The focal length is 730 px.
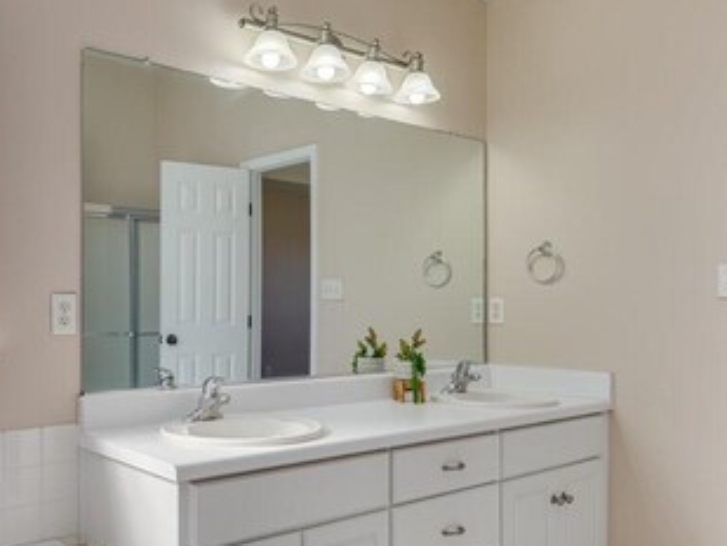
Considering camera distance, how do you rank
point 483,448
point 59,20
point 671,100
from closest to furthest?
point 59,20 → point 483,448 → point 671,100

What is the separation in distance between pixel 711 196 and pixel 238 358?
169 centimetres

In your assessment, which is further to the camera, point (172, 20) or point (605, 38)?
point (605, 38)

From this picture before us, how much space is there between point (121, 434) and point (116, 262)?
0.50m

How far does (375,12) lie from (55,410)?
1.90 metres

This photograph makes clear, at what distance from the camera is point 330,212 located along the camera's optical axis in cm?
272

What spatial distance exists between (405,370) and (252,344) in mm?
710

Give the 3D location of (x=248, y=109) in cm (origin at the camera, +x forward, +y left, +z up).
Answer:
(246, 39, 55)

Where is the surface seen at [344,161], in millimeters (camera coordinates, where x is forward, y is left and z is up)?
(2780, 83, 413)

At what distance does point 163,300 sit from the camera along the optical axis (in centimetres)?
219

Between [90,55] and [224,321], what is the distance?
905 millimetres

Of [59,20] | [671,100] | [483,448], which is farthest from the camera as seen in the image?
[671,100]

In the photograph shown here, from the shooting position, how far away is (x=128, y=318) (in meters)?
2.09

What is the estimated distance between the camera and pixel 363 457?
1974 millimetres

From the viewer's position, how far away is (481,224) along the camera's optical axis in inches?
131

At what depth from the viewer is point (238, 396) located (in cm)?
233

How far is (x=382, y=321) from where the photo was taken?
9.48 ft

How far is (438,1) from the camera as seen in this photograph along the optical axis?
10.3 ft

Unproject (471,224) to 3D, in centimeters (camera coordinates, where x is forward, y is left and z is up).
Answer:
(330, -44, 20)

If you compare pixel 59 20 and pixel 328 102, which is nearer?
pixel 59 20

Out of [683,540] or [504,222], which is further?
[504,222]

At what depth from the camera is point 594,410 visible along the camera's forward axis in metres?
2.83

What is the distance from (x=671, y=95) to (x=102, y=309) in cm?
211
